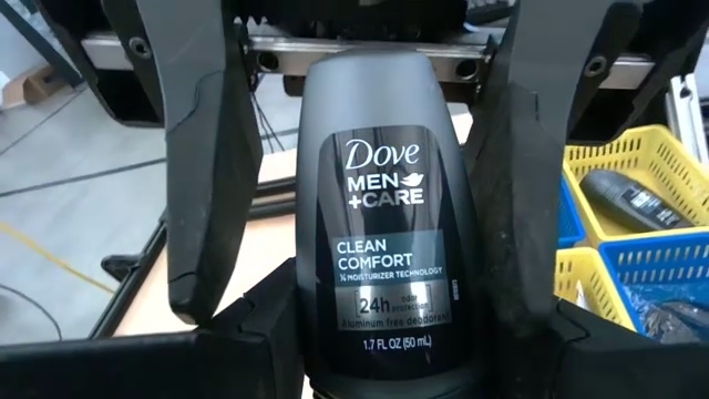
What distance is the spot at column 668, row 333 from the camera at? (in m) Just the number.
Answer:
0.280
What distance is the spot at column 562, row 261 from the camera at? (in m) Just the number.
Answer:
0.329
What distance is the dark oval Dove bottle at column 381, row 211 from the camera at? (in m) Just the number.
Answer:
0.074
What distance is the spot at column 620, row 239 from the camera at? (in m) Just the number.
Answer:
0.315
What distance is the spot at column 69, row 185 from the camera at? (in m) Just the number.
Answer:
3.138
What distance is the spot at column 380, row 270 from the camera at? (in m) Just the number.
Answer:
0.073
